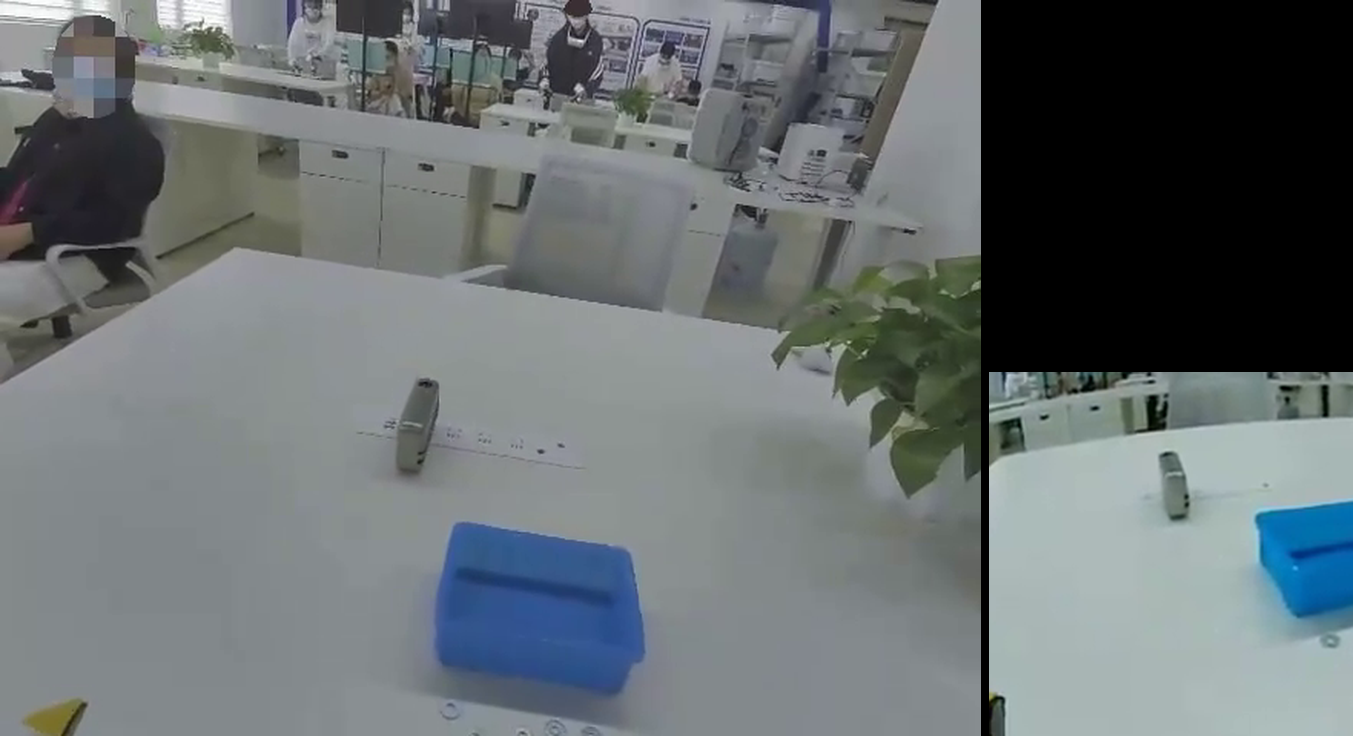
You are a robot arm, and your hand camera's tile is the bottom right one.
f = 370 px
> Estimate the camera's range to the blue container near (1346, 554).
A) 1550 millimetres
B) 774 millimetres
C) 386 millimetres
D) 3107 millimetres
C
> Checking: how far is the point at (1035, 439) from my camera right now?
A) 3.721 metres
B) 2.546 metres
B
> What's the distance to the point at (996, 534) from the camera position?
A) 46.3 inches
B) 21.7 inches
B
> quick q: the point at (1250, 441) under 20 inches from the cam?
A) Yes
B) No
B
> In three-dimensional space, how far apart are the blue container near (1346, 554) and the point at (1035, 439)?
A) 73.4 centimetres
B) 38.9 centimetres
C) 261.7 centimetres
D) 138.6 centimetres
C
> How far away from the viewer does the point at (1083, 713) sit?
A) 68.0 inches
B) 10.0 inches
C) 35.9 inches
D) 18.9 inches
B
